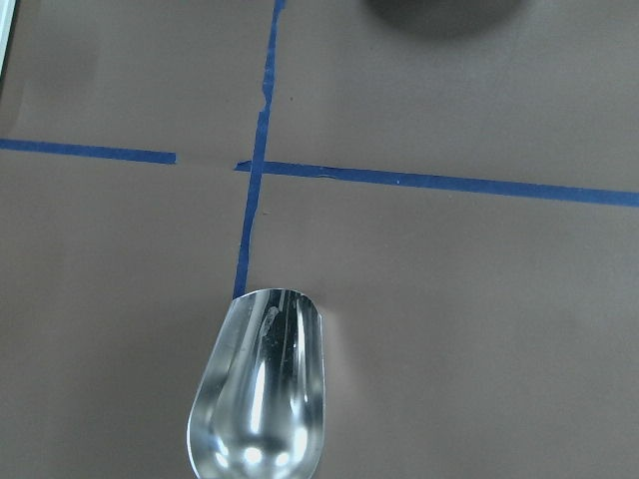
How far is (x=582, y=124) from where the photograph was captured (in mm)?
330

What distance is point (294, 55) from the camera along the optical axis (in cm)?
37.5

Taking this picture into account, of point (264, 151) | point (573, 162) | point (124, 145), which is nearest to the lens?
point (573, 162)

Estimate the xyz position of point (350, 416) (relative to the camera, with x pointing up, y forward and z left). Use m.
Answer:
(-0.135, 0.348, -0.023)

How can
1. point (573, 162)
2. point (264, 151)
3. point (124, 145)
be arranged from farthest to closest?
point (124, 145)
point (264, 151)
point (573, 162)

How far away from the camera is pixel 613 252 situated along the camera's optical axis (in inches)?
12.64

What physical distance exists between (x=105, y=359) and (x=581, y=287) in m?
0.38

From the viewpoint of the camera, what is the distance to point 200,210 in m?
0.38

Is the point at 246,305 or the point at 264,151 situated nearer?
the point at 246,305

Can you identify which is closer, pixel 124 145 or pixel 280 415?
pixel 280 415

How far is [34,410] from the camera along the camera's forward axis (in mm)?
400

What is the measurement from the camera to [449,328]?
338 millimetres

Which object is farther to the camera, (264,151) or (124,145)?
(124,145)

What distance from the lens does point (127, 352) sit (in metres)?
0.39

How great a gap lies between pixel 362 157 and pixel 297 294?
118 millimetres

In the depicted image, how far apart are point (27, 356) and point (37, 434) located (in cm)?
6.7

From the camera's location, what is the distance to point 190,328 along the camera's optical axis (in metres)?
0.38

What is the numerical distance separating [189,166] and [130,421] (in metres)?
0.22

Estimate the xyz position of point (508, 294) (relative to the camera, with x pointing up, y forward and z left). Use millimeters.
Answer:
(-41, 332, -135)

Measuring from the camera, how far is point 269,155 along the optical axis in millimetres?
374

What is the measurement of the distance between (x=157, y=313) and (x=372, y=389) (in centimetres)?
18.6

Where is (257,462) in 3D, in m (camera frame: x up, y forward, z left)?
(-0.159, 0.327, 0.045)

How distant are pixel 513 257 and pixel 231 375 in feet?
0.73
